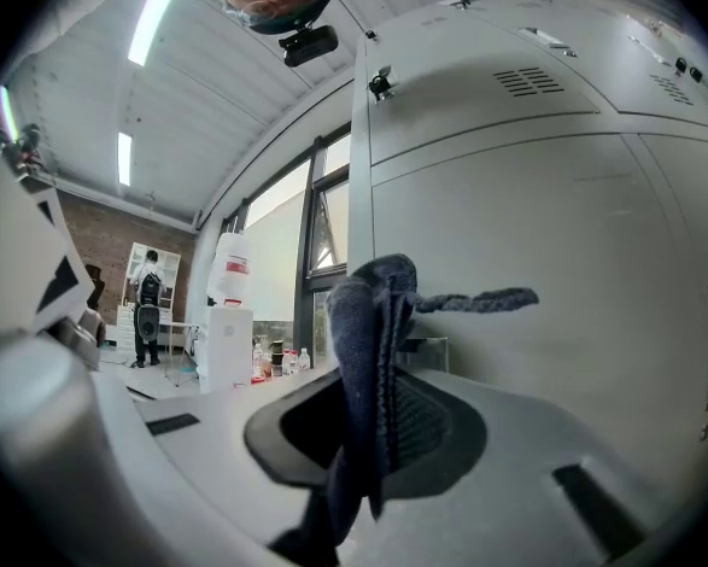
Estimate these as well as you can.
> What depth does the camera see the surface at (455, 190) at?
About 12.5 cm
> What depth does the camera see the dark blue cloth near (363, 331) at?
About 9.0 cm
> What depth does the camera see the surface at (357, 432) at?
About 8.1 cm
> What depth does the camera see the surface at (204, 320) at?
About 98.9 cm
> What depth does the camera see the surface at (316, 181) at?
About 141.7 cm
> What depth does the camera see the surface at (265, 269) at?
About 174.3 cm
